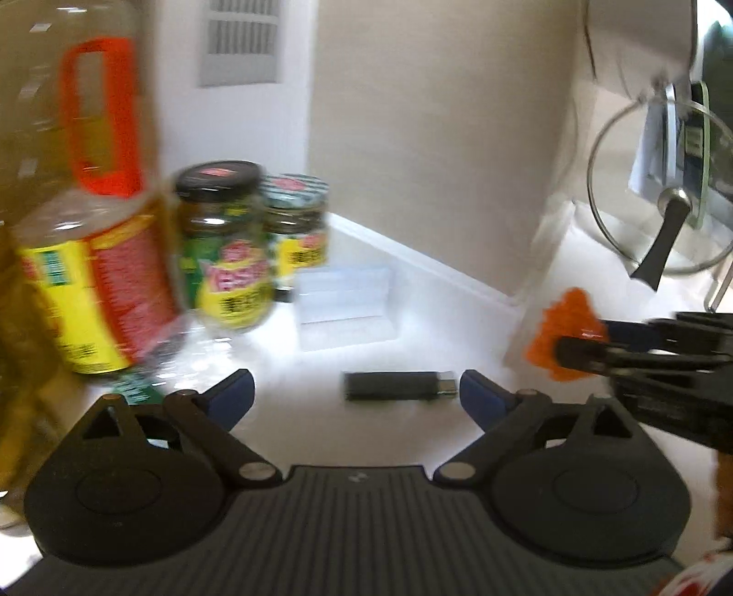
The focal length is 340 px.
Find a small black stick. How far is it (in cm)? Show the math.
Position in the image: (399, 386)
Opposite edges: (400, 371), (400, 401)
Size in the image = 401 - 371 = 30 px
Real size ~ 2.1 cm
Distance = focal length * real size / size in the image = 340 * 2.1 / 30 = 23.8 cm
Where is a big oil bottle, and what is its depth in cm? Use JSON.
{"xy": [92, 256], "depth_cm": 14.3}
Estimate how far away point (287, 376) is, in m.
0.232
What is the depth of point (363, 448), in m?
0.193
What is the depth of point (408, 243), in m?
0.277
